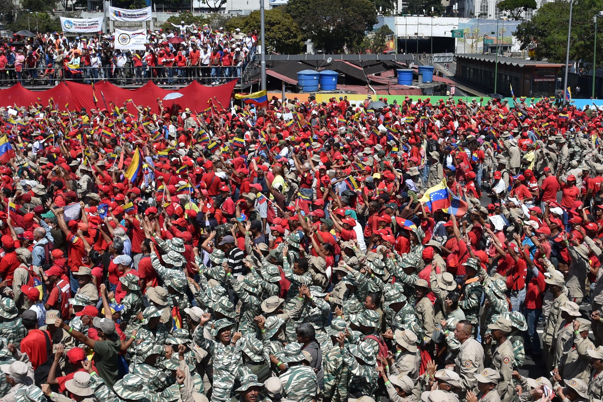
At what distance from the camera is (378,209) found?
10.4 m

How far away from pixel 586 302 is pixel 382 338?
400 cm

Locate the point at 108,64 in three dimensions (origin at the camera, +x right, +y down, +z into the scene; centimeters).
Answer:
(-783, -559, 2817)

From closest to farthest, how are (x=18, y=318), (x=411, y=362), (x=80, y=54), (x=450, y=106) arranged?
(x=411, y=362) < (x=18, y=318) < (x=450, y=106) < (x=80, y=54)

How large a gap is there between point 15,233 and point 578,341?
729 centimetres

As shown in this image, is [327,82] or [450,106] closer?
[450,106]

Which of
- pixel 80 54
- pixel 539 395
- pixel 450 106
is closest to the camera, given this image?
pixel 539 395

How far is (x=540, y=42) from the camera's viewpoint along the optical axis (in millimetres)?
46345

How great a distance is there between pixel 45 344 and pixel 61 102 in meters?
18.0

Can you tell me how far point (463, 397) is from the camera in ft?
17.7

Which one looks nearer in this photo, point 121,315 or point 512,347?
point 512,347

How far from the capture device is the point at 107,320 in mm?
6470

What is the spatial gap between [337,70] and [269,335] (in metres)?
28.7

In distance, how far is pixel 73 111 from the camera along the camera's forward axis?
21566mm

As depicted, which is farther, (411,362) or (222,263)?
(222,263)

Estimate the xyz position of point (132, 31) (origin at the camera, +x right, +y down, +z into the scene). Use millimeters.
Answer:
(-6491, -6540, 26534)

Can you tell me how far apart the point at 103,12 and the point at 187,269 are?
149 feet

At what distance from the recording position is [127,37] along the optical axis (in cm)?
2560

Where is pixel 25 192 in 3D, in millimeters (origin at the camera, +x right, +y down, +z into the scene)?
(-4232, -144, 10921)

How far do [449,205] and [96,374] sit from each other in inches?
257

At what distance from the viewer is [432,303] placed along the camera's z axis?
7227 millimetres

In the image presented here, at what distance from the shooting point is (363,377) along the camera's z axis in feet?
19.5

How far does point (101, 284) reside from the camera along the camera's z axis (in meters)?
7.78
